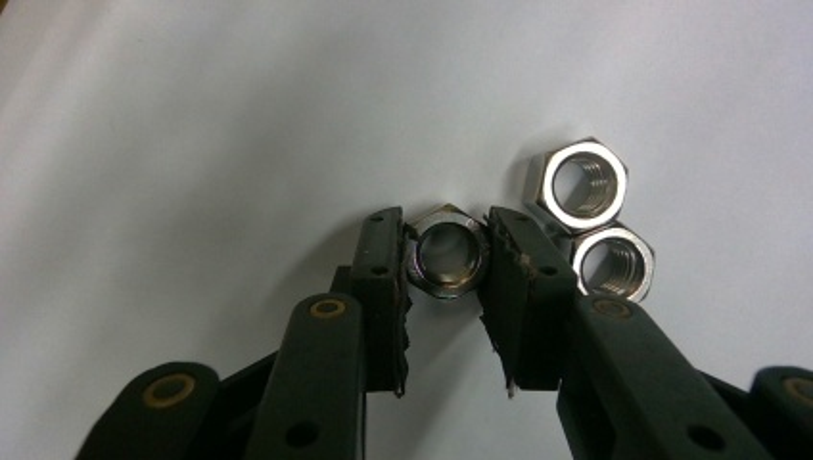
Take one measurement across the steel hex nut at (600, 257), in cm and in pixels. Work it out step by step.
True size: about 2.0 cm
Edge pixels: (571, 253), (653, 266)
Size in pixels = sqrt((653 - 571)^2 + (266 - 253)^2) = 83 px
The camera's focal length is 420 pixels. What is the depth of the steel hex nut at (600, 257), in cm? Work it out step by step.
Distance from the camera = focal length * true size / size in pixels = 420 * 2.0 / 83 = 10.1 cm
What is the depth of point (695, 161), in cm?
11.0
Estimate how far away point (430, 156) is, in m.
0.108
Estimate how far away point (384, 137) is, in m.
0.108
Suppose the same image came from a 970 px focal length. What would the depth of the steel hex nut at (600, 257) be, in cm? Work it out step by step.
Distance from the camera = focal length * true size / size in pixels = 970 * 2.0 / 83 = 23.4 cm
